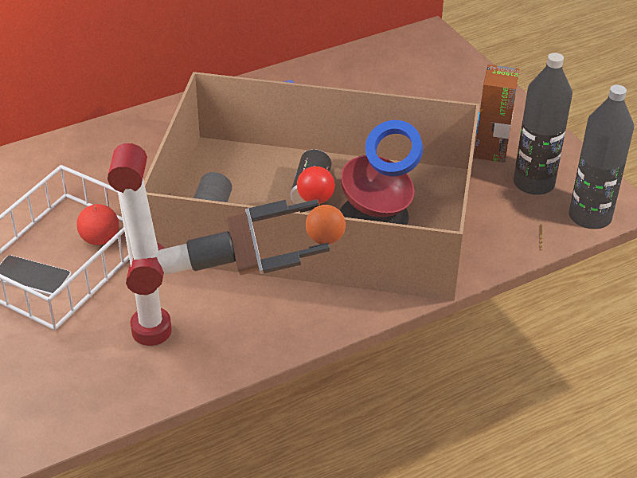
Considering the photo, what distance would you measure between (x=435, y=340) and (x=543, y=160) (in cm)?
75.7

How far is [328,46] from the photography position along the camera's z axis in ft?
9.30

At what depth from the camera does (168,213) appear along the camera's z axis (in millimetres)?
2194

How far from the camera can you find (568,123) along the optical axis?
3.68 meters

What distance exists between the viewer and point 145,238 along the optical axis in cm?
190.9

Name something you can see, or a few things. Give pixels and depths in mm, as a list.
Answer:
- box (496, 112): 2440 mm
- bottle (602, 162): 2253 mm

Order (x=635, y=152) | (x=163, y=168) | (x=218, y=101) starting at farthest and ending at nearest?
(x=635, y=152) → (x=218, y=101) → (x=163, y=168)

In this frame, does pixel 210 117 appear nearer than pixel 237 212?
No

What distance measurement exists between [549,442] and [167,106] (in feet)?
3.87

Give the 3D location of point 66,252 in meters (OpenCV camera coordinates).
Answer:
(-0.494, 0.026, 2.304)

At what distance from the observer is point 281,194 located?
2432mm

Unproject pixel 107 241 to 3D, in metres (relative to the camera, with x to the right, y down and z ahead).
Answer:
(-0.413, 0.005, 2.296)

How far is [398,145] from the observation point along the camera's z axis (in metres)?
2.49

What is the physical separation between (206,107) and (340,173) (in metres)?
0.32

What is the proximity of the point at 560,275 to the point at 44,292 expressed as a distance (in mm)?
1515

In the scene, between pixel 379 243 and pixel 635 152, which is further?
pixel 635 152

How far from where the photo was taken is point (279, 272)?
224.6 centimetres

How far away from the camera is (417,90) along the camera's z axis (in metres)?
2.71
